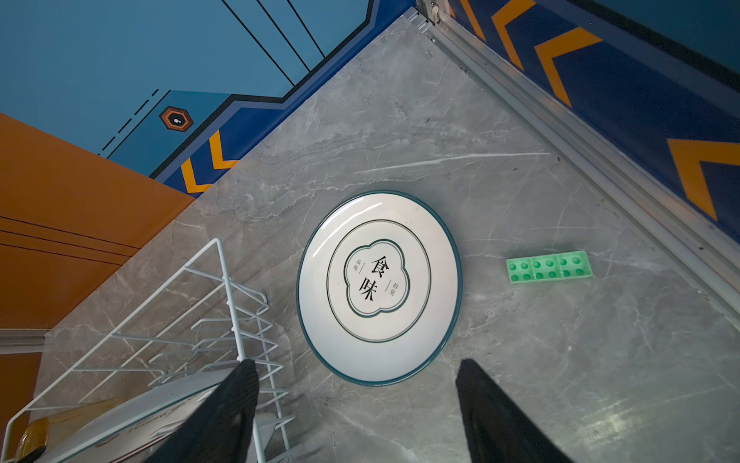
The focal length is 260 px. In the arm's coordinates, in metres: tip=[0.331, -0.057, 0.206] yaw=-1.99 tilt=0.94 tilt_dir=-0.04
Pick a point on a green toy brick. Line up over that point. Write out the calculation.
Green toy brick: pixel (549, 267)
Going straight down, the gripper lands at: (443, 348)
Error right in the picture ≈ 0.097 m
Error up in the picture ≈ 0.062 m
Picture right, in the arm's axes = (cos(yaw), sin(yaw)) = (cos(-1.99), sin(-1.99)) = (-0.407, -0.913)
Picture up, in the arm's axes = (-sin(yaw), cos(yaw)) = (0.913, -0.407)
Move = error right × picture right + error up × picture up = 0.097 × (-0.407, -0.913) + 0.062 × (0.913, -0.407) = (0.017, -0.114) m
New position = tip + move = (0.331, -0.057) + (0.017, -0.114) = (0.348, -0.171) m
Length of the move = √(0.017² + (-0.114)²) = 0.115 m
Already lined up (within 0.02 m)? 0.115 ≥ 0.02, so no
